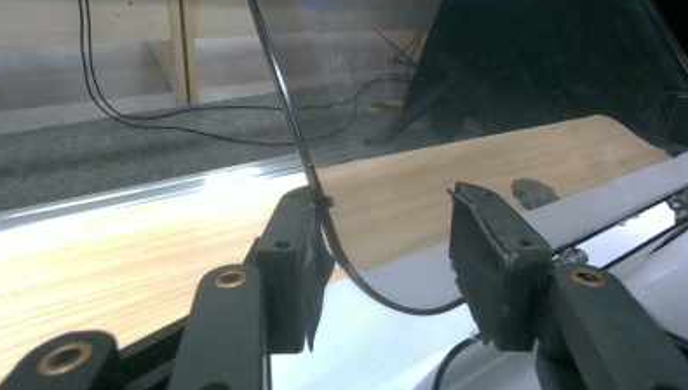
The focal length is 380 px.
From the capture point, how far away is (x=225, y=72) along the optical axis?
153.2cm

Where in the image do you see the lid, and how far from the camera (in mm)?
(504,70), 180 mm

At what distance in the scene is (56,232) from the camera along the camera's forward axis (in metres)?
0.210

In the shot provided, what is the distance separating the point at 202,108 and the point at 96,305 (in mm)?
1286

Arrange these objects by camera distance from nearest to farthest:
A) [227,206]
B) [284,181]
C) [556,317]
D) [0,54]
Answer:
[556,317]
[227,206]
[284,181]
[0,54]

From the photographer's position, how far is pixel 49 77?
1.272 meters

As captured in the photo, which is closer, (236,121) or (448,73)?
(448,73)

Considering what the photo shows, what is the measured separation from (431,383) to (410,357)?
0.047 feet

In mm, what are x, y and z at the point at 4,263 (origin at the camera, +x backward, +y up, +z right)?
(-193, -35, -172)

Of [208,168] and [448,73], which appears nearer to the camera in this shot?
[448,73]

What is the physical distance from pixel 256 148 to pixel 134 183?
388mm

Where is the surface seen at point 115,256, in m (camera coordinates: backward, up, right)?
(-0.206, -0.034, -0.124)

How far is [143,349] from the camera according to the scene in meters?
0.062

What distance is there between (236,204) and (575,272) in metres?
0.212

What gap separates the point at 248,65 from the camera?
1602 millimetres

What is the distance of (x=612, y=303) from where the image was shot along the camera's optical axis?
0.199 feet

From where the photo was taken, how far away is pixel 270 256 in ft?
0.239

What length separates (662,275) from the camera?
25.6 cm
